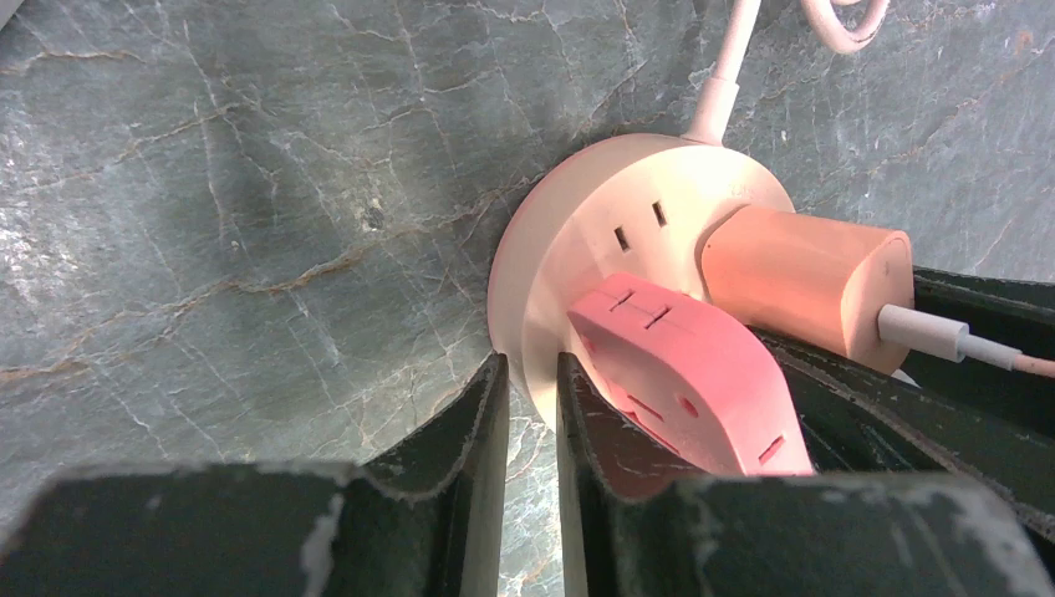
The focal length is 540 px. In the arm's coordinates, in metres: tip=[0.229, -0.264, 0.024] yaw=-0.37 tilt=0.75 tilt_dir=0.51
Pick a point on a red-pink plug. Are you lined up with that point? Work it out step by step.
Red-pink plug: pixel (687, 367)
Going straight down, the gripper lands at: (528, 367)
Offset right in the image ≈ 0.006 m
Offset up in the image ≈ 0.020 m
Image right, in the arm's axes = (cos(yaw), sin(yaw)) = (cos(-0.37), sin(-0.37)) = (0.932, -0.362)
Image up, in the arm's axes = (-sin(yaw), cos(yaw)) = (0.362, 0.932)
Move = offset right · image right + offset up · image up = 0.006 · (0.932, -0.362) + 0.020 · (0.362, 0.932) = (0.013, 0.016) m
Target = tip + move = (0.229, -0.264) + (0.013, 0.016) = (0.242, -0.248) m
Length of the move = √(0.013² + 0.016²) = 0.021 m
Lined up (within 0.02 m)? 0.021 ≥ 0.02, so no
